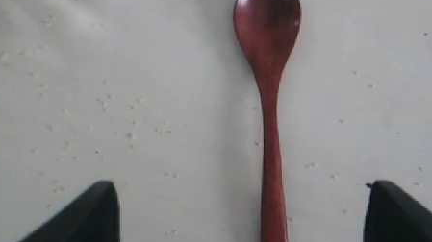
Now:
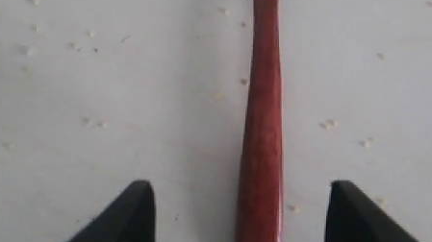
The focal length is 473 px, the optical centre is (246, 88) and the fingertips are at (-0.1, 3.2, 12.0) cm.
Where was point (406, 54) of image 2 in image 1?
[358, 119]
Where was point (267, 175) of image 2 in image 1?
[276, 204]
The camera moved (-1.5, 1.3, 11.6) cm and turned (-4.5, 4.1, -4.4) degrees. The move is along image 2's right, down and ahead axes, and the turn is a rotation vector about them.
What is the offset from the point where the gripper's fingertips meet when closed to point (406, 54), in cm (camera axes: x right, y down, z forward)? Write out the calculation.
Match in image 1: (358, 119)
Lens distortion: small
With the camera's turn undone = (358, 119) rotated by (4.5, -4.1, 4.4) degrees = (321, 89)
Disparity in x = 321 - 406 = -85 px
Pixels from centre = 321 - 246 = 75 px
Depth = (focal length × move right - pixels from centre × move ahead) / disparity = (473 × (-1.5) - 75 × 11.6) / (-85) = (-709.5 - 870) / (-85) = -1579.5 / (-85) = 18.6 cm
Right of the camera = (x - centre x) × depth / focal length = (406 - 246) × 18.6 / 473 = 6.3 cm
Down from the camera = (y - centre y) × depth / focal length = (54 - 88) × 18.6 / 473 = -1.3 cm
From the fingertips = (right, down, depth) - fingertips = (6.3, -1.3, 18.6) - (-0.1, 3.2, 12.0) = (6.4, -4.5, 6.6) cm
Between the fingers? no
